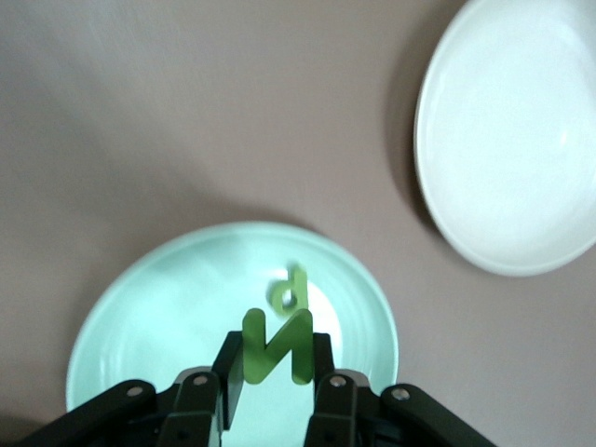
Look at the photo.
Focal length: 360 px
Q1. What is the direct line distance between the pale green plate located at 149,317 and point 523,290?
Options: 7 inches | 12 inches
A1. 12 inches

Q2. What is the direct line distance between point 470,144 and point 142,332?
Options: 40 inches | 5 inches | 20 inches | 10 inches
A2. 10 inches

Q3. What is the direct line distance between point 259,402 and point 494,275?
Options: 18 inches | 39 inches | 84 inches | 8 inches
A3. 8 inches

